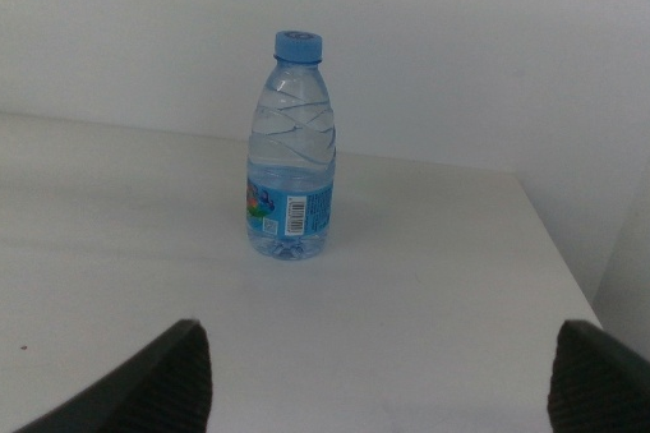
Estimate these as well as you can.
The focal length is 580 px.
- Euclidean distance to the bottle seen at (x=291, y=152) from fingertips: 310 mm
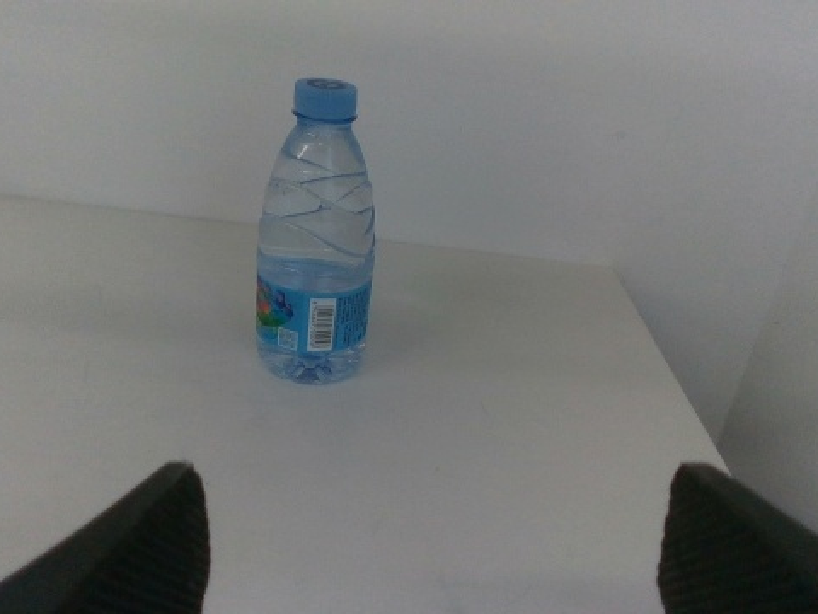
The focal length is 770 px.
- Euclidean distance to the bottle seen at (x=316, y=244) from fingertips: 311 mm
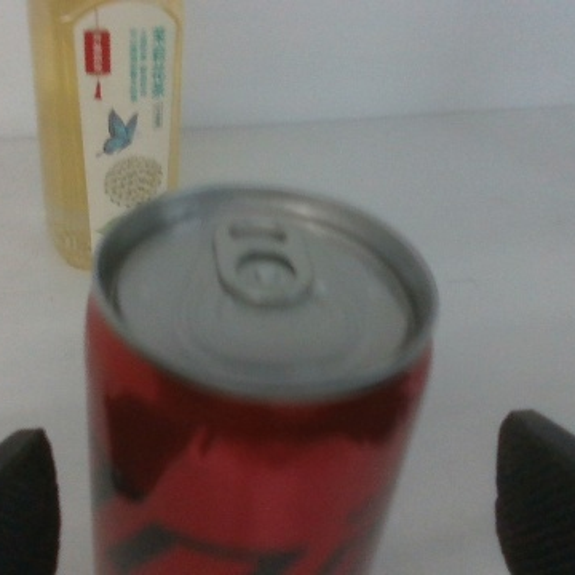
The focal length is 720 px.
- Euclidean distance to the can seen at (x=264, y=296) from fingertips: 92 mm
